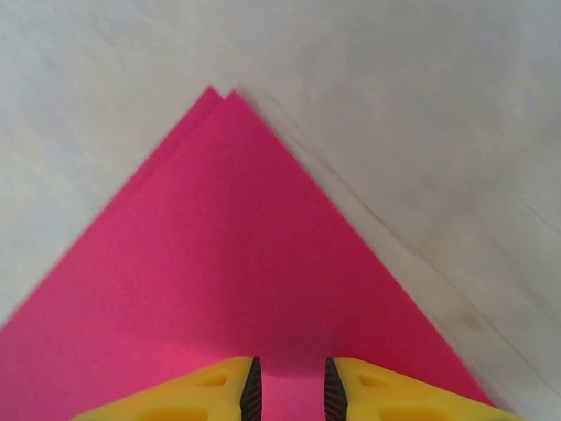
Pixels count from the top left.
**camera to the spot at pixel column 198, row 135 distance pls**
0.087 m

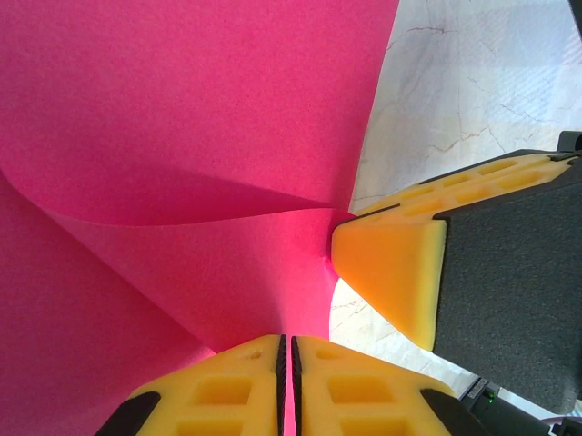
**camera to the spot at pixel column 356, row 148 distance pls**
0.115 m

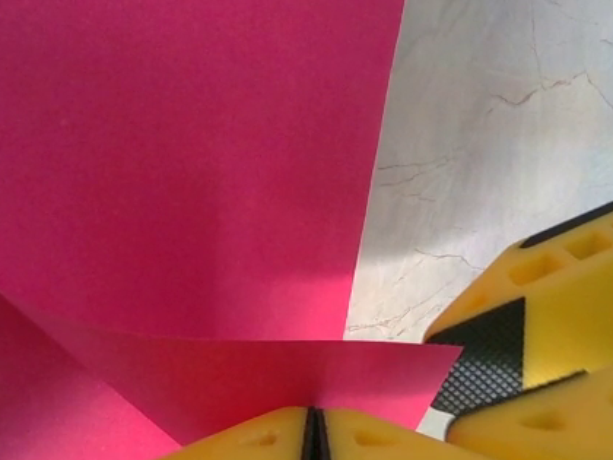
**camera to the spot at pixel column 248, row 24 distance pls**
0.103 m

